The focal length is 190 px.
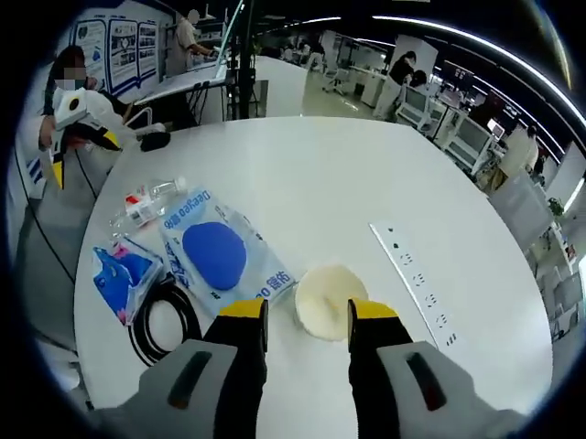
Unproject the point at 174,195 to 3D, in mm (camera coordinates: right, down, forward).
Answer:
(-211, -29, 265)

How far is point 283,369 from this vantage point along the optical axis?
16.3 cm

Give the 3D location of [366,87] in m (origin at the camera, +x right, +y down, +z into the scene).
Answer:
(1.338, -2.679, 3.344)

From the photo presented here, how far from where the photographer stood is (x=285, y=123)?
21.39 inches

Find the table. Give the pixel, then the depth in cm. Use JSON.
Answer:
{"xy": [302, 184], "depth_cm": 36.6}

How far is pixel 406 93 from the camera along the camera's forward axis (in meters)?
2.053

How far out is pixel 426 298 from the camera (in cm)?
23.8

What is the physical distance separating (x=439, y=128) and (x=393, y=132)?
2917 millimetres

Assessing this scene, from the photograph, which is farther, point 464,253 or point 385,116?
point 385,116

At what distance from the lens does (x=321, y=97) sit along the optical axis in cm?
335.5

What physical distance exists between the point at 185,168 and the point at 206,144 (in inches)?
3.97

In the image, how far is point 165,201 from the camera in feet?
0.834

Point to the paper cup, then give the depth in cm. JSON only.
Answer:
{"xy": [330, 302], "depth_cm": 15.1}

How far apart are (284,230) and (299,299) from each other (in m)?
0.150

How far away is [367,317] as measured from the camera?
8.4 centimetres

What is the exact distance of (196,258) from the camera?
0.724 feet

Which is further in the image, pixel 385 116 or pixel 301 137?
pixel 385 116

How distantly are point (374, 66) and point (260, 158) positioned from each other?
5039mm

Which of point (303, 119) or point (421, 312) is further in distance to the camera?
point (303, 119)
